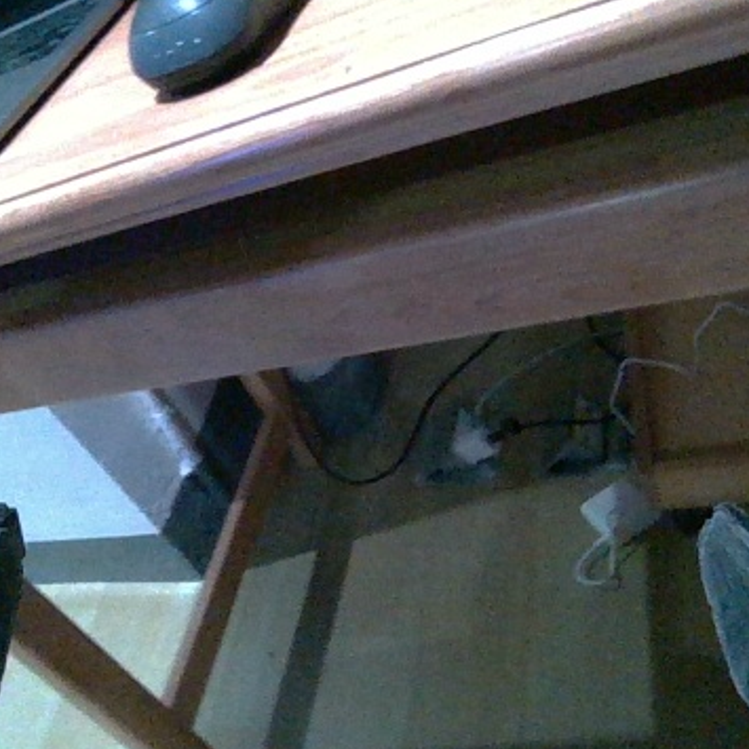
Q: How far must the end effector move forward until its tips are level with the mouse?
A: 25.3 centimeters
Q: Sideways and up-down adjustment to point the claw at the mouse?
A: left 3.9 centimeters and up 2.3 centimeters
